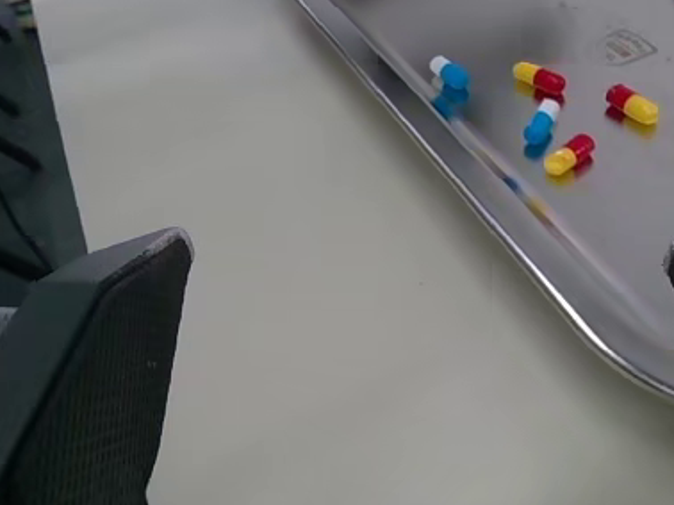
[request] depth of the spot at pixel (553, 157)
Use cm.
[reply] About 21.4 centimeters.
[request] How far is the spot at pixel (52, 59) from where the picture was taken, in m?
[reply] About 0.344 meters.
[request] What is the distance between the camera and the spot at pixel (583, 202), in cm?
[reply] About 20.6 centimeters.
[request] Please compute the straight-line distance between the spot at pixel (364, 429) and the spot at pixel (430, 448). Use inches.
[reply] About 0.7 inches.
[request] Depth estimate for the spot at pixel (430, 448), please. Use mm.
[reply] About 164 millimeters.
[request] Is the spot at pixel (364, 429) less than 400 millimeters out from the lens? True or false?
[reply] True.
